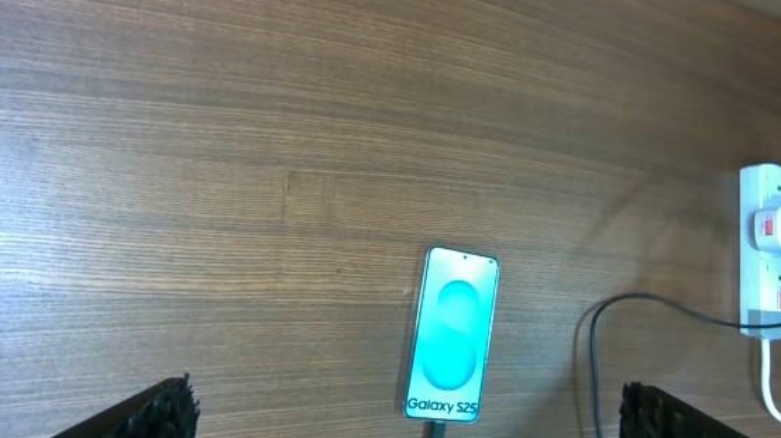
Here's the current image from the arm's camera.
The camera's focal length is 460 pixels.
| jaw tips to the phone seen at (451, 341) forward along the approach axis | 0.25 m. |
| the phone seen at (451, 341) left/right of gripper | Right. |
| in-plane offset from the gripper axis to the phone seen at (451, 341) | 0.03 m to the right and 0.18 m down. |
